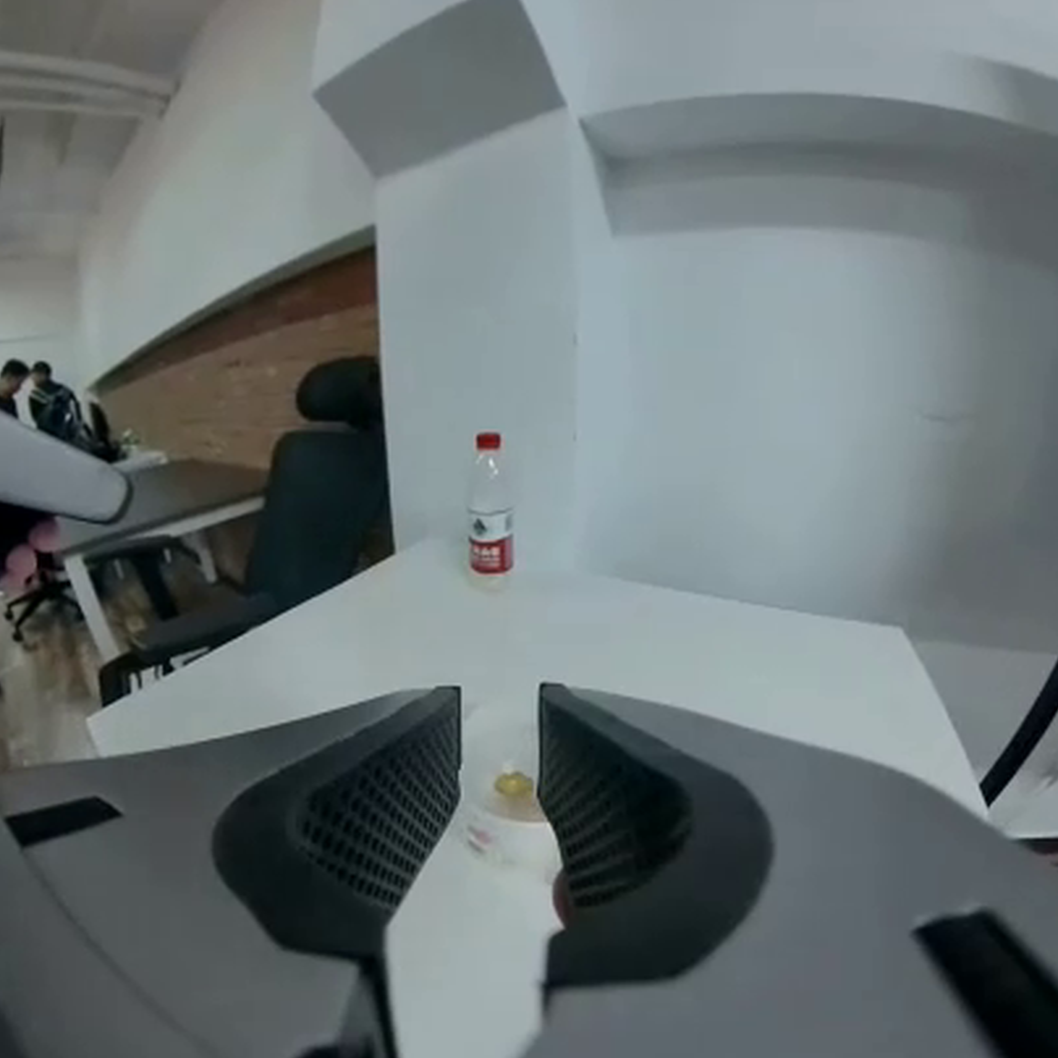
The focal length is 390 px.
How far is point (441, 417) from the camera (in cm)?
67.8
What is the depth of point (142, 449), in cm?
205.8
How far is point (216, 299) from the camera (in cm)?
110.7
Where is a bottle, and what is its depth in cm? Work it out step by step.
Pixel: (488, 488)
Opposite edges: (491, 433), (491, 587)
Span in the image = 587 - 433 = 154 px
Real span ≈ 20.9 cm
Depth = focal length × real span / span in the image = 390 × 20.9 / 154 = 52.9 cm
